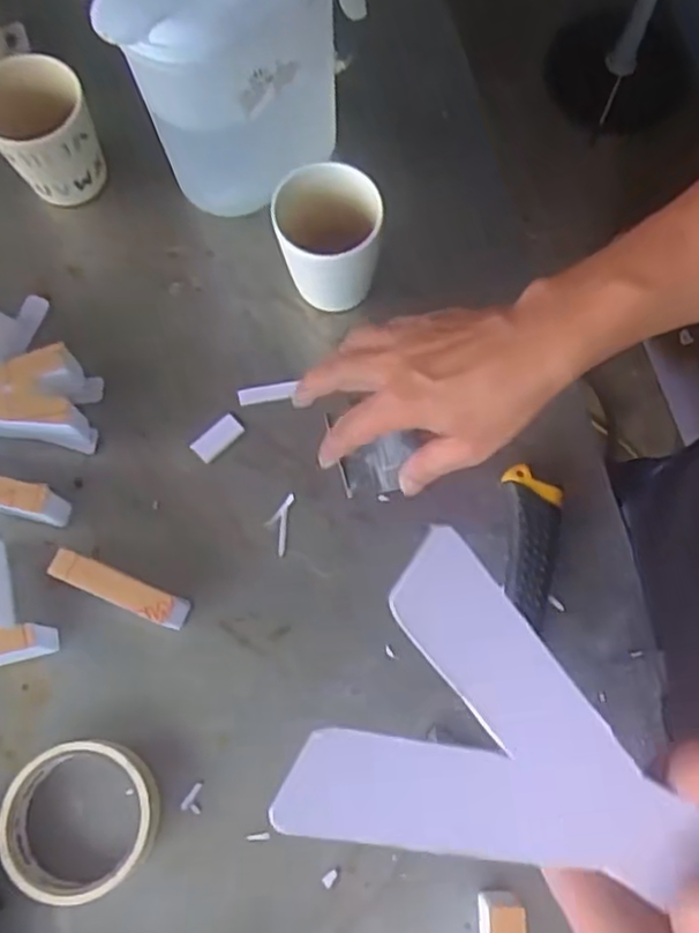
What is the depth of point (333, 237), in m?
0.53
